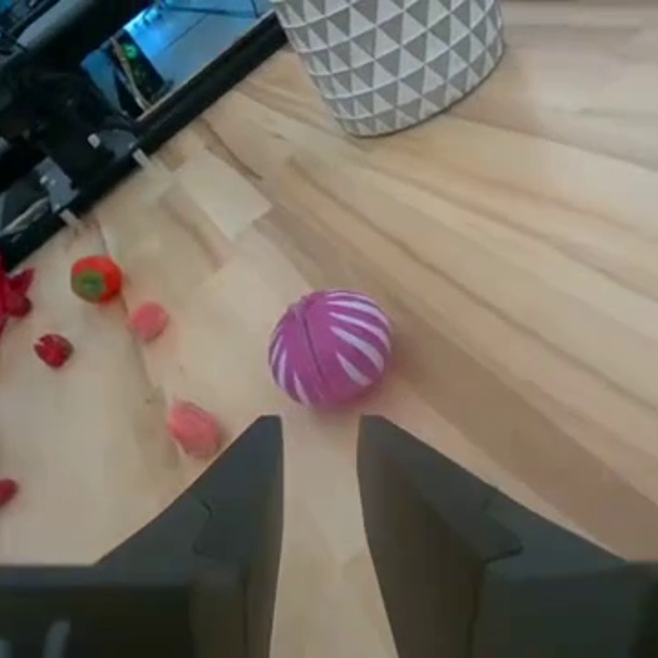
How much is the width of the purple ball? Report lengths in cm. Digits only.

5.2

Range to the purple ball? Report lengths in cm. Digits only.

24.5

